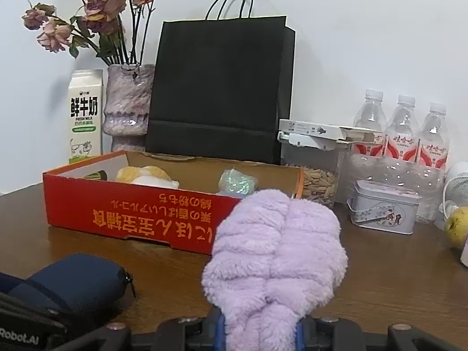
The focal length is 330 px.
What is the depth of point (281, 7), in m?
0.570
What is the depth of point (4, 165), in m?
0.937
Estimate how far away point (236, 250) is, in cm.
13.5
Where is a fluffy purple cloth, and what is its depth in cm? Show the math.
Location: (276, 257)
Opposite edges: (207, 263), (325, 304)
Apparent size = √((325 − 207)² + (304 − 263)²) = 125 px
Real size ≈ 5.0 cm
Depth = focal length × real size / apparent size = 330 × 5.0 / 125 = 13.2 cm
